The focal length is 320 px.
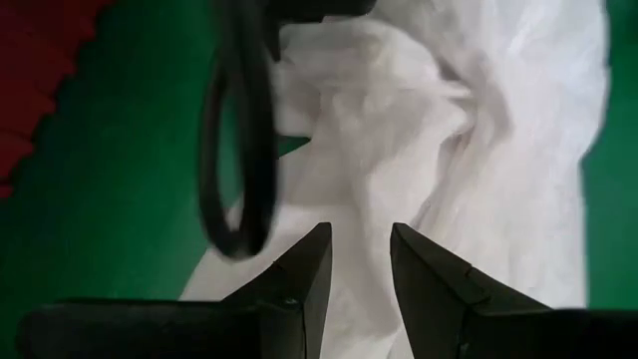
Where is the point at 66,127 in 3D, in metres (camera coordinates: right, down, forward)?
(-0.182, -0.040, 0.227)

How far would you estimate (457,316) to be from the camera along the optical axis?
6.0cm

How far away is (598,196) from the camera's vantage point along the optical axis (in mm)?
256

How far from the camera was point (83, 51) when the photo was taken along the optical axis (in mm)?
240

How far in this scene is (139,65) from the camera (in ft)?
0.797

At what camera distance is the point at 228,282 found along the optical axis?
21.6 centimetres

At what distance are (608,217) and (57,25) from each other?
1.393ft

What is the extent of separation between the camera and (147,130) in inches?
9.16

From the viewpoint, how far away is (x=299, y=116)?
227mm

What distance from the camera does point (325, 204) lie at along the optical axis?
0.209m

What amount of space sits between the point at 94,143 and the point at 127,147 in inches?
0.90

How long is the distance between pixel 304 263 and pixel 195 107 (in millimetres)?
203

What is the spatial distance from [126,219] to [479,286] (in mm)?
226

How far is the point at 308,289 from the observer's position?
0.063 metres

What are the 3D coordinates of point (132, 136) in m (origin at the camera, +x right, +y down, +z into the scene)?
(-0.137, -0.034, 0.231)

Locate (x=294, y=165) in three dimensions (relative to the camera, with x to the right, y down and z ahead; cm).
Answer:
(-1.9, -1.2, 22.2)

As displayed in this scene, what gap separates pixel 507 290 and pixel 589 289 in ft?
0.816
